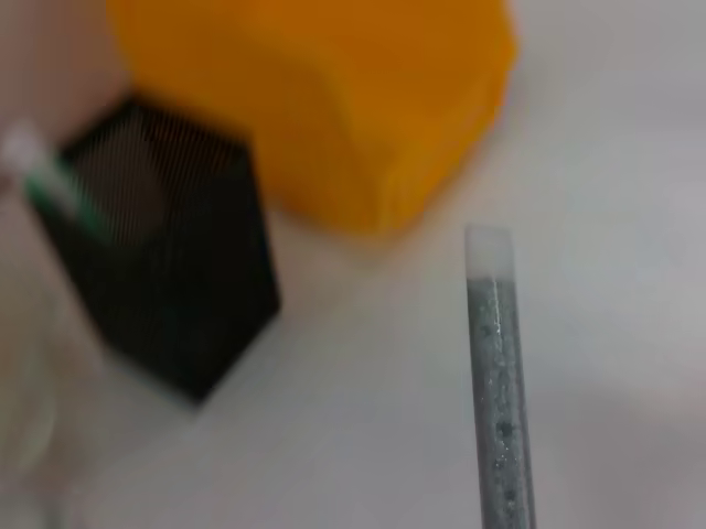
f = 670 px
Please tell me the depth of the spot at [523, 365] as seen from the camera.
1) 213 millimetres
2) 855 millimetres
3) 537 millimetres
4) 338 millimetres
4
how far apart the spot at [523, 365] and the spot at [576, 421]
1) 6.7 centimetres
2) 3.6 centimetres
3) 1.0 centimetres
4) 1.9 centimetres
2
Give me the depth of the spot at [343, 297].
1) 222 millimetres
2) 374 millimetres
2
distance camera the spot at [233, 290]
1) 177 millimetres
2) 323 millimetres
2
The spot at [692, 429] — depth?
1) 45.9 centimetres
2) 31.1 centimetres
2
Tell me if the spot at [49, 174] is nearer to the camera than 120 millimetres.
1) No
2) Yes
1
